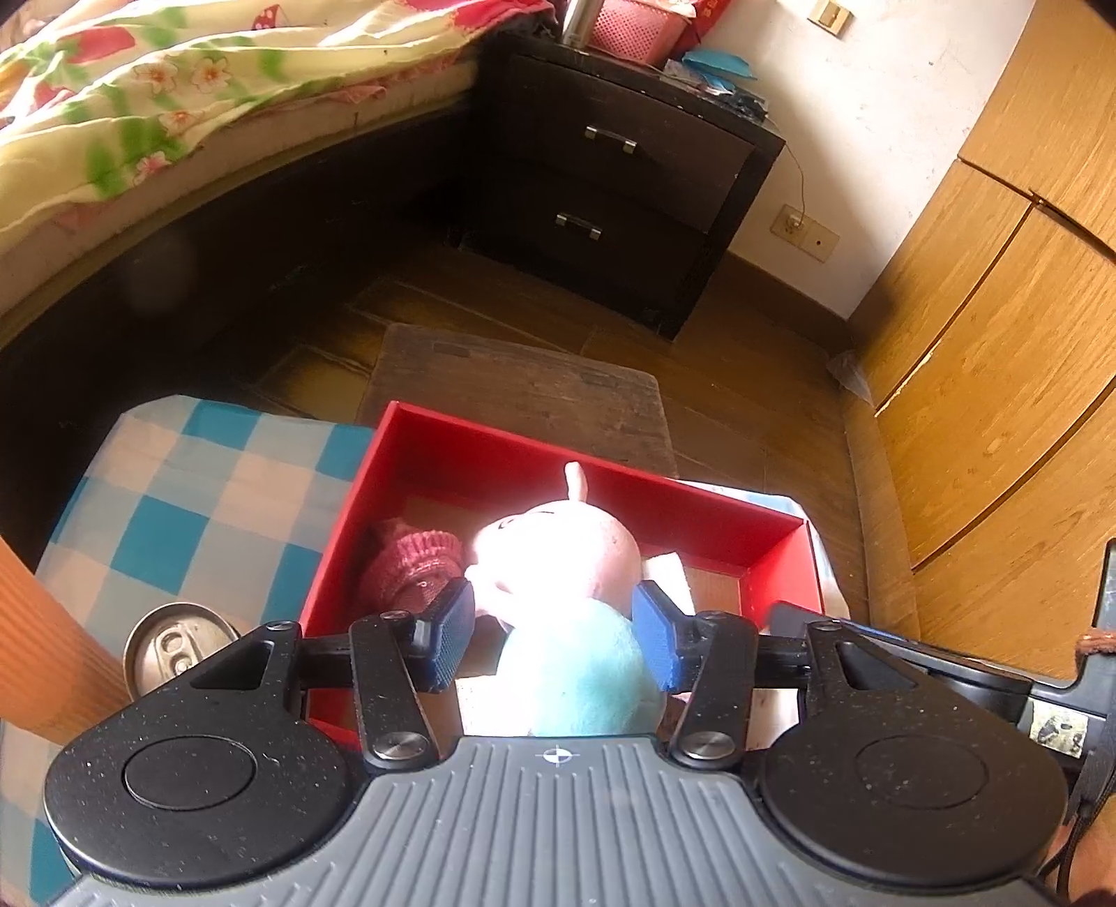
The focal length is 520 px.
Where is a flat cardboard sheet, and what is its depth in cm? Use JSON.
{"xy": [517, 391], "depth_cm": 43.5}
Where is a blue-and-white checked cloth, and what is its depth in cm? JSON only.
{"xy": [196, 503], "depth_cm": 26.5}
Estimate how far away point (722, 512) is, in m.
0.316
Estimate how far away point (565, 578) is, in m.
0.219
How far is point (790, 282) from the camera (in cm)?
118.9
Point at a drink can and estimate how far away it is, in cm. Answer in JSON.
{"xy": [175, 649], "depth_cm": 14.5}
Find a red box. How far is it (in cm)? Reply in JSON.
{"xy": [489, 447], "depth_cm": 29.3}
